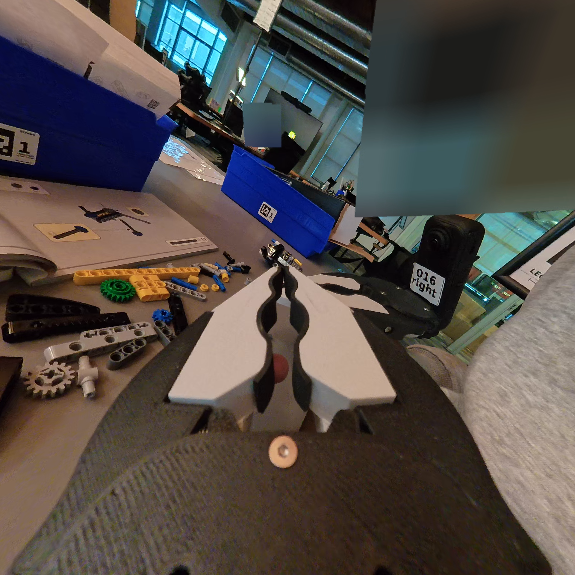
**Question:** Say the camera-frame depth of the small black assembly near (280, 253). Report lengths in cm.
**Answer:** In camera coordinates, the small black assembly near (280, 253) has a depth of 39.7cm.

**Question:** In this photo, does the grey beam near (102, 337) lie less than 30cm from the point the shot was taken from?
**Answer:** Yep

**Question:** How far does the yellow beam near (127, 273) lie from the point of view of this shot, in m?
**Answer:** The camera is separated from the yellow beam near (127, 273) by 0.192m.

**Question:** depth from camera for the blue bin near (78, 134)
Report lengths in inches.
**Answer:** Seen from the camera, the blue bin near (78, 134) lies at a depth of 8.9in.

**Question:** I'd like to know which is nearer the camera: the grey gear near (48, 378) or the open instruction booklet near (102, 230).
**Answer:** When the grey gear near (48, 378) and the open instruction booklet near (102, 230) are compared by distance to the camera, the closer is the grey gear.

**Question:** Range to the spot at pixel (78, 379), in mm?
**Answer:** Looking through the camera, the spot at pixel (78, 379) is about 121mm away.

